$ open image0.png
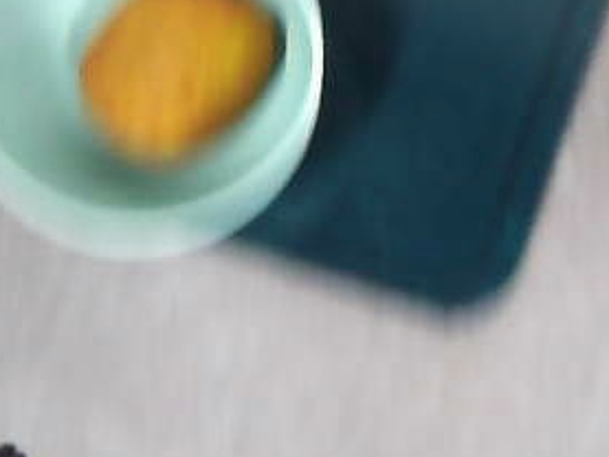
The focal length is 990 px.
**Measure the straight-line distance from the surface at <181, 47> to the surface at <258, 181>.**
5.4 cm

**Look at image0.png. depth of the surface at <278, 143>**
34.8 cm

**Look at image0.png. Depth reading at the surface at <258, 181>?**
32.4 cm

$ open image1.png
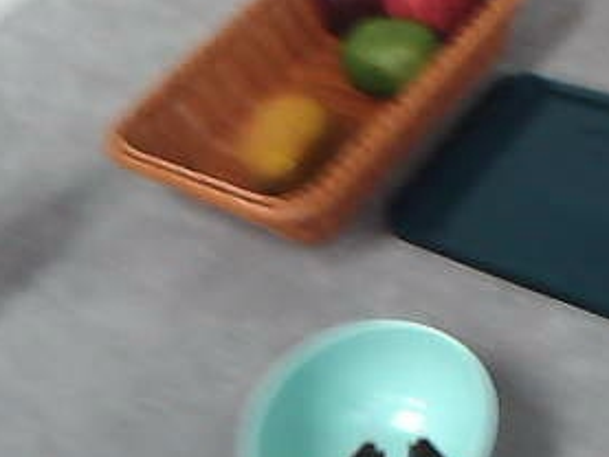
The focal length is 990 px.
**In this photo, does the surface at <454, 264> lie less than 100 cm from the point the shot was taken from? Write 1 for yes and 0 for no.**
1

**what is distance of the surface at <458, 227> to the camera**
60.7 cm

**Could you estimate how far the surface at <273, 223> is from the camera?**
59.0 cm

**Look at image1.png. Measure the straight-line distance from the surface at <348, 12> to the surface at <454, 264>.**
22.9 cm

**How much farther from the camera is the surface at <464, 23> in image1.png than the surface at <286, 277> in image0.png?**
30.9 cm

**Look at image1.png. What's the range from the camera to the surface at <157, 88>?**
69.7 cm

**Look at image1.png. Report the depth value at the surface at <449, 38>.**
68.6 cm

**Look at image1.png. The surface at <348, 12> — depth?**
72.2 cm

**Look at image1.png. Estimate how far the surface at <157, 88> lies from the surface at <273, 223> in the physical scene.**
16.4 cm

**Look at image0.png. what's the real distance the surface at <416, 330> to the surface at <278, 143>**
8.7 cm

